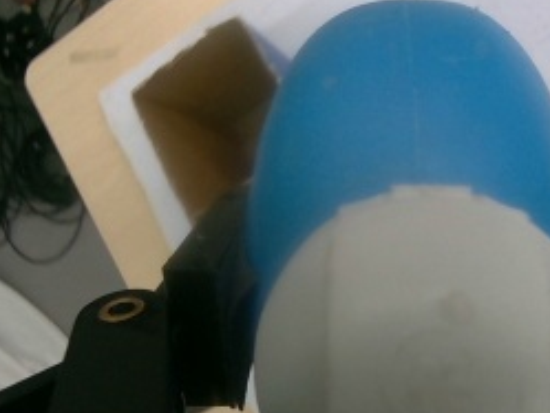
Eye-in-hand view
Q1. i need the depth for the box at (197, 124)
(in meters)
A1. 0.431 m.

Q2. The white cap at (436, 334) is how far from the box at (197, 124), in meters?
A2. 0.397 m.

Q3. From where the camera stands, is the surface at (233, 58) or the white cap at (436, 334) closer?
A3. The white cap at (436, 334).

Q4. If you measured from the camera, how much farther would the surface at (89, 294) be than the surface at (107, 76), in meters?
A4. 0.870 m.

